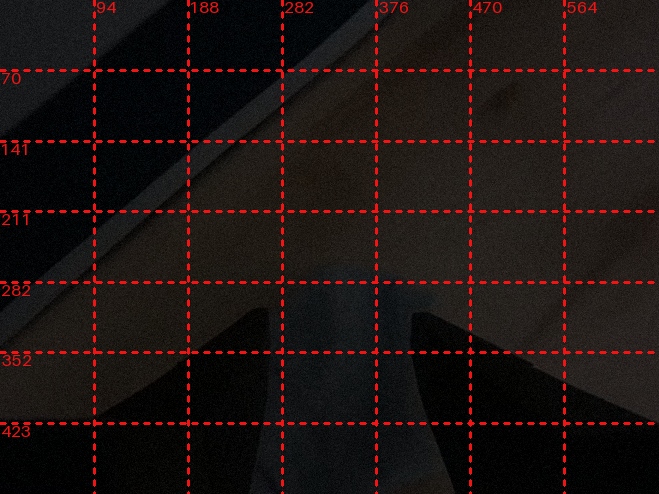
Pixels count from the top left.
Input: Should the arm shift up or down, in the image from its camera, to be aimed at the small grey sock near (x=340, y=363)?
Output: It has to go down to point at the small grey sock near (x=340, y=363).
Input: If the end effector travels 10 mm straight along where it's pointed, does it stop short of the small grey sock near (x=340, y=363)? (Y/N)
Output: Y
